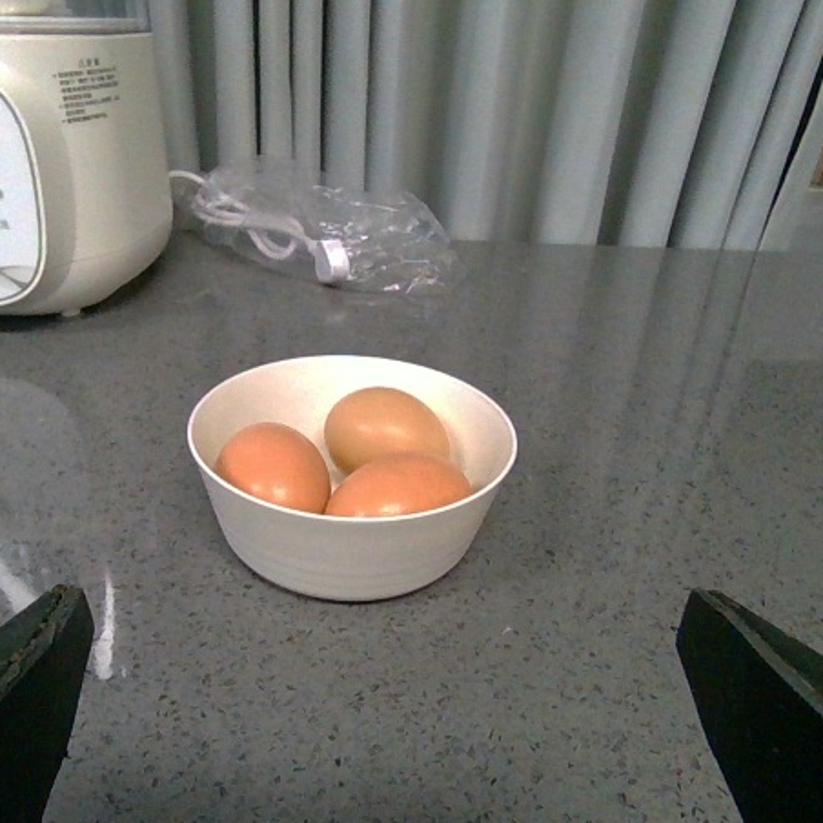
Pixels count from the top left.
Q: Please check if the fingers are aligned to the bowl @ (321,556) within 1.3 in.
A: No.
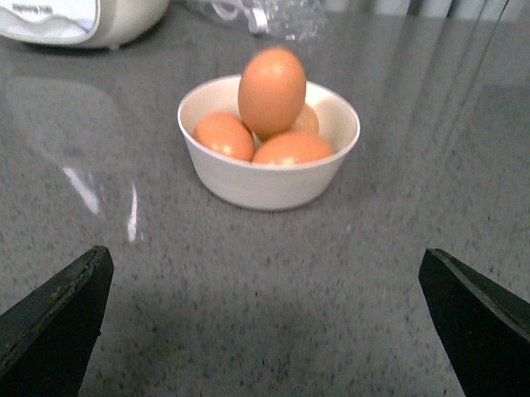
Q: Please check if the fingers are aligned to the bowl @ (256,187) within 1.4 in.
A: No.
